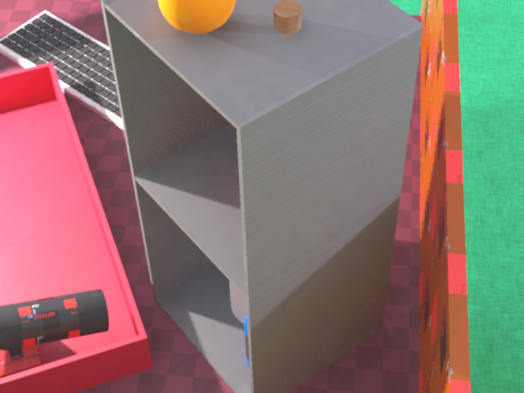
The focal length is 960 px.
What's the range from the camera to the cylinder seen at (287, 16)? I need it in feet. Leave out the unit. 3.1
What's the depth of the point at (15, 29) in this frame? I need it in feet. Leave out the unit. 6.0
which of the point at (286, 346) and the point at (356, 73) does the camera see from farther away point at (286, 346)
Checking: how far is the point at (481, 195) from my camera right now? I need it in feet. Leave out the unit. 8.6
